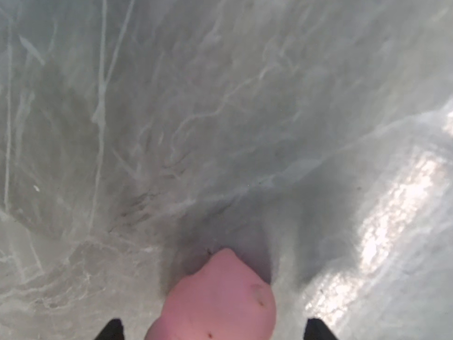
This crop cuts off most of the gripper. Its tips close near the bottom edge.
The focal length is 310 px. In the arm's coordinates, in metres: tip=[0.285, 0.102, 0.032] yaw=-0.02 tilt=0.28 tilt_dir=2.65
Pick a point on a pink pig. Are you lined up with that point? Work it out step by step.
Pink pig: pixel (211, 330)
Where the gripper would land: (217, 337)
Gap right in the picture ≈ -0.001 m
Gap up in the picture ≈ 0.005 m
Picture right, in the arm's axes = (cos(yaw), sin(yaw)) = (cos(-0.02), sin(-0.02)) = (1.000, -0.020)
Picture up, in the arm's axes = (-sin(yaw), cos(yaw)) = (0.020, 1.000)
Move = gap right × picture right + gap up × picture up = -0.001 × (1.000, -0.020) + 0.005 × (0.020, 1.000) = (-0.001, 0.005) m
Goal = tip + move = (0.285, 0.102) + (-0.001, 0.005) = (0.284, 0.107) m
Length of the move = √((-0.001)² + 0.005²) = 0.005 m
Lined up (within 0.02 m)? 0.005 < 0.02, so yes
